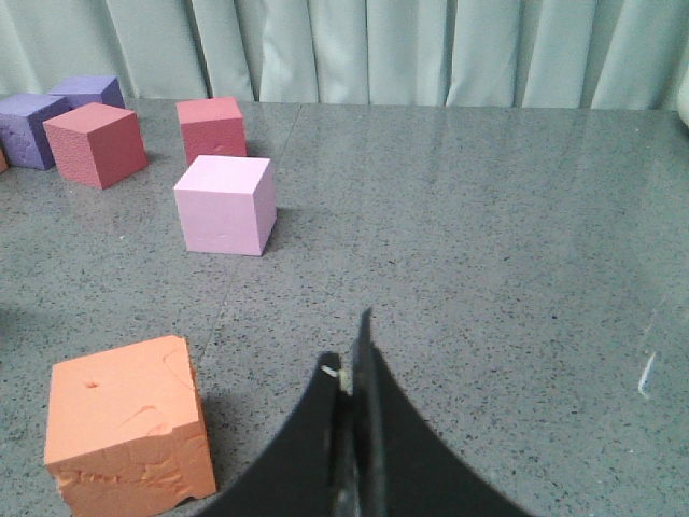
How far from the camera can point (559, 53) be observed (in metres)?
0.663

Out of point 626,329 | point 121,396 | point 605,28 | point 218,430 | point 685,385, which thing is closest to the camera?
point 121,396

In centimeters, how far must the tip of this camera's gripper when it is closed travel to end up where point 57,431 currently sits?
17.7

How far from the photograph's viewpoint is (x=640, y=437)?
0.296 m

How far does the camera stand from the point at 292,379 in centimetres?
33.0

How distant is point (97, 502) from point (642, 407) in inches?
11.61

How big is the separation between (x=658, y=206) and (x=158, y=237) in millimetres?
456

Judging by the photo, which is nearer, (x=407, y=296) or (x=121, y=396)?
(x=121, y=396)

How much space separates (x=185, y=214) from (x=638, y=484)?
1.129 feet

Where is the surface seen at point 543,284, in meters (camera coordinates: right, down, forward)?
(0.153, 0.029, 0.405)

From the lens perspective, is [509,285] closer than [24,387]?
No

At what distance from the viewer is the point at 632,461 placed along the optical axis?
0.932 feet

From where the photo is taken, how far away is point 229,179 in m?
0.419

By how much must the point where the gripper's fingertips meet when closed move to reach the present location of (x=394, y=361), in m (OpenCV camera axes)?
(0.031, 0.042, 0.225)

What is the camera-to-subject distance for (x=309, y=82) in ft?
2.340

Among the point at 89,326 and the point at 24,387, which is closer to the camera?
the point at 24,387

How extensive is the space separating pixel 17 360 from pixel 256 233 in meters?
0.182

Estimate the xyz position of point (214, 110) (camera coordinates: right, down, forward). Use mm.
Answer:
(-128, -137, 539)

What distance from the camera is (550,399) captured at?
31.7 cm

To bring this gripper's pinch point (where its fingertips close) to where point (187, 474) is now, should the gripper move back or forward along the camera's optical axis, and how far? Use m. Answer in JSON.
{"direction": "forward", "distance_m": 0.138}

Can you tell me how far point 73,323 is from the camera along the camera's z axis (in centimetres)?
37.2

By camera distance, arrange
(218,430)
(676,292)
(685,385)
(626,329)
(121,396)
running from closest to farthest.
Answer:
(121,396) < (218,430) < (685,385) < (626,329) < (676,292)

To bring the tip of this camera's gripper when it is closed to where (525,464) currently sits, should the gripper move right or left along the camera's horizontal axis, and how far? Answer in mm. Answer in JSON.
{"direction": "right", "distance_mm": 95}

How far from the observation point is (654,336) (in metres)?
0.360

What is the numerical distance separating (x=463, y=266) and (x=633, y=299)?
0.402 feet

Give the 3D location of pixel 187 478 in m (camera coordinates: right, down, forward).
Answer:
(-0.073, 0.111, 0.256)

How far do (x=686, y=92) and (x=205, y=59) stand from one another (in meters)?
0.585
